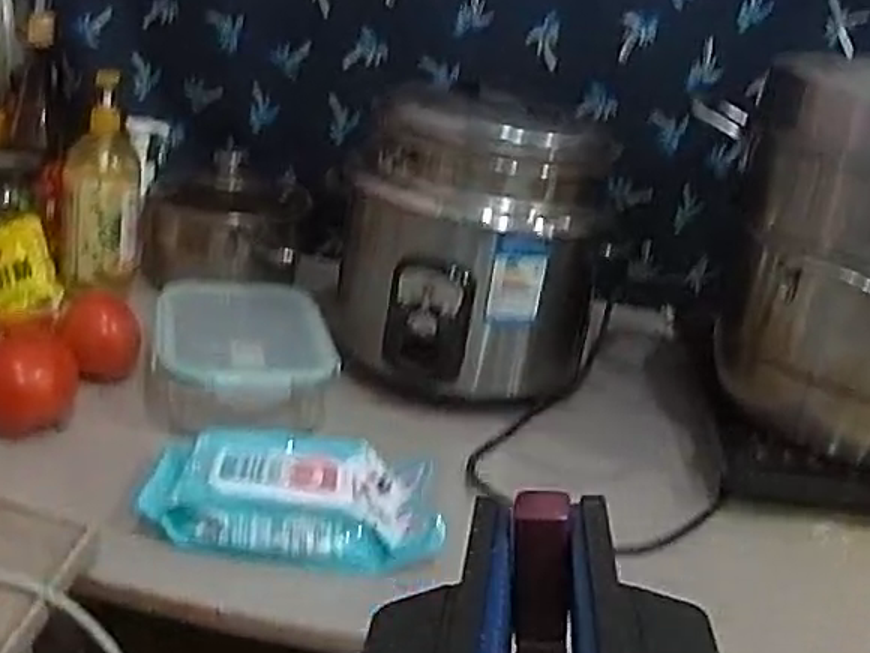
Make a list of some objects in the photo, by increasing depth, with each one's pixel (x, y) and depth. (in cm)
- blue wet wipes pack: [287, 497]; 57.4 cm
- clear plastic container: [221, 353]; 69.4 cm
- red tomato: [101, 329]; 72.0 cm
- silver rice cooker: [476, 236]; 76.3 cm

